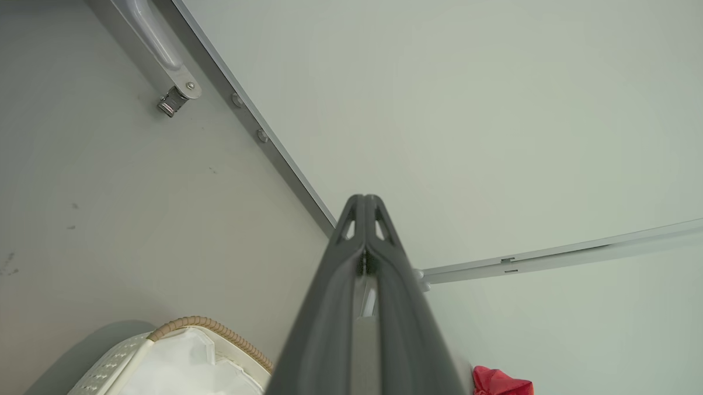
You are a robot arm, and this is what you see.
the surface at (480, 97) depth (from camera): 53 centimeters
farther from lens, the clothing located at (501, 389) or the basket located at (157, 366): the clothing
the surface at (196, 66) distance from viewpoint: 55 centimeters
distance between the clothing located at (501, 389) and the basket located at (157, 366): 60 centimeters
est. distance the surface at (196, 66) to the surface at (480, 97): 56 centimeters
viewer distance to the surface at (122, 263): 39 centimeters
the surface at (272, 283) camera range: 61 centimeters
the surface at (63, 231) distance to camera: 34 centimeters
